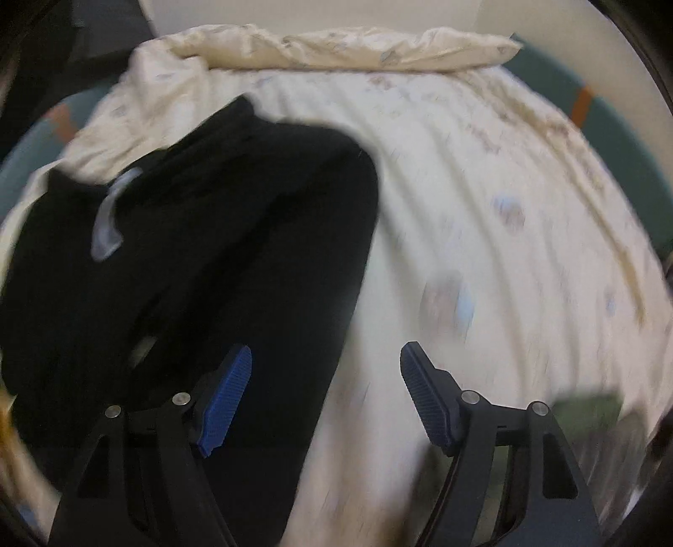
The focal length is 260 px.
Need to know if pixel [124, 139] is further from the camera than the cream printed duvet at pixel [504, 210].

yes

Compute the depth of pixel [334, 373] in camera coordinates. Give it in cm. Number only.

18.0

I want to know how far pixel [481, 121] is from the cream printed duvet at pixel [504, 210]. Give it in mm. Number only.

242

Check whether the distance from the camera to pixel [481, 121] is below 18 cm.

no

